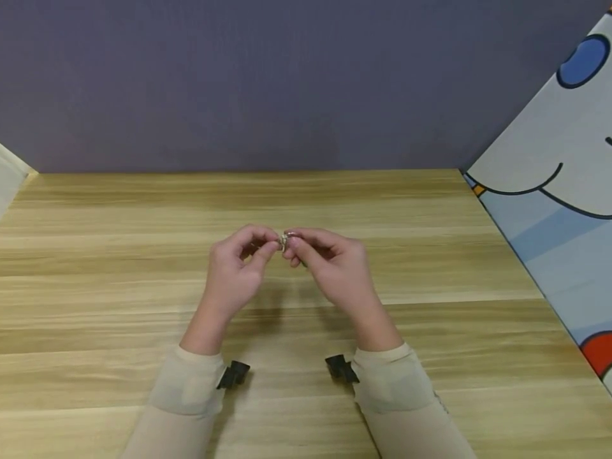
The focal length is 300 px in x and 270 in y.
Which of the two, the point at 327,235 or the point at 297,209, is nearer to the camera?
the point at 327,235

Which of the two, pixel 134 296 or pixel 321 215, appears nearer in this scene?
pixel 134 296

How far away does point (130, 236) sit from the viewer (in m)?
0.529

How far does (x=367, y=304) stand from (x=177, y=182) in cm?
52.2

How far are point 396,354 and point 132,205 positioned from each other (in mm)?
551

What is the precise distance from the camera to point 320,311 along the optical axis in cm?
50.0

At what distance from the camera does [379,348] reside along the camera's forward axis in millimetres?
347

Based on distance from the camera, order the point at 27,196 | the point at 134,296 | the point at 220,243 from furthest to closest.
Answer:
the point at 27,196
the point at 134,296
the point at 220,243

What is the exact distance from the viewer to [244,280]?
33.4cm

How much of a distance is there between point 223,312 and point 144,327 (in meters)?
0.198

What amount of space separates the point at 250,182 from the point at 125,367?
1.538 feet

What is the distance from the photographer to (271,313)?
0.485 m

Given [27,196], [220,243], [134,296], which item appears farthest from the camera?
[27,196]

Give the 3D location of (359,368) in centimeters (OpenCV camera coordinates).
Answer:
(6.0, 18.0, 35.8)

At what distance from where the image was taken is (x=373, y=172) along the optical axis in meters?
0.760

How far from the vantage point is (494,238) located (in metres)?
0.648

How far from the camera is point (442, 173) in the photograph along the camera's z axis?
0.767m

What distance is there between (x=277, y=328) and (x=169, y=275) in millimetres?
210

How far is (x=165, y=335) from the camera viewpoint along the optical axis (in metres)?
0.428

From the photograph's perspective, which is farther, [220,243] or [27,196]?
[27,196]

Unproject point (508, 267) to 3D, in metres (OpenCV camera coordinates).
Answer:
(0.369, 0.079, 0.609)

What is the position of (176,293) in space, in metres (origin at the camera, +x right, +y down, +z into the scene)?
(-0.217, 0.119, 0.473)

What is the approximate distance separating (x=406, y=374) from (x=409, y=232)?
35.6cm
